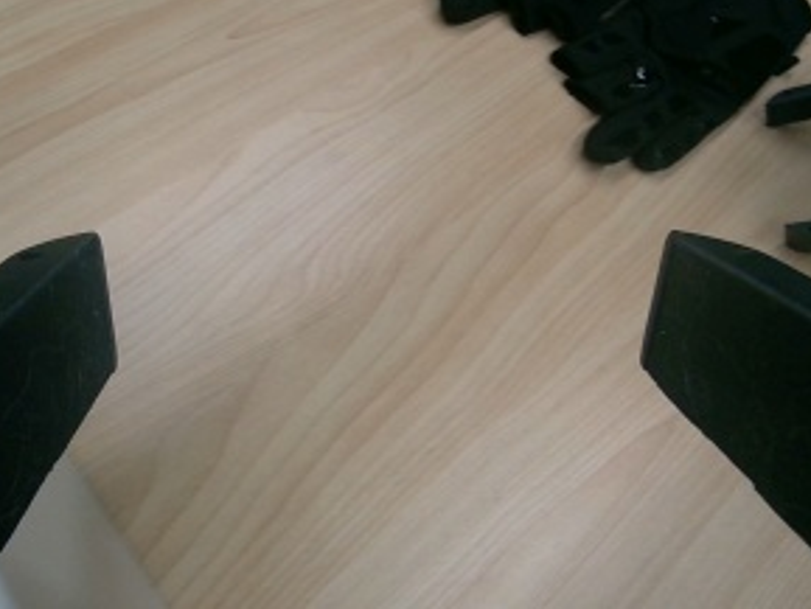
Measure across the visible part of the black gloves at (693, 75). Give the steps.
Real span ≈ 9.1 cm
Edge pixels: (638, 0), (724, 118)
Apparent span = √((724 - 638)² + (118 - 0)²) = 146 px
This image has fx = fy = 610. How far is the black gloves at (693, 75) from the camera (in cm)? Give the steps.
Depth = focal length · real span / apparent span = 610 · 9.1 / 146 = 38.0 cm
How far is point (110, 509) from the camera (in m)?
0.236
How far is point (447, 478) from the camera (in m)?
0.260
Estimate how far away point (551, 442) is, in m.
0.273
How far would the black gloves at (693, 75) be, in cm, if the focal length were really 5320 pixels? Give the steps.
Depth = focal length · real span / apparent span = 5320 · 9.1 / 146 = 331.6 cm
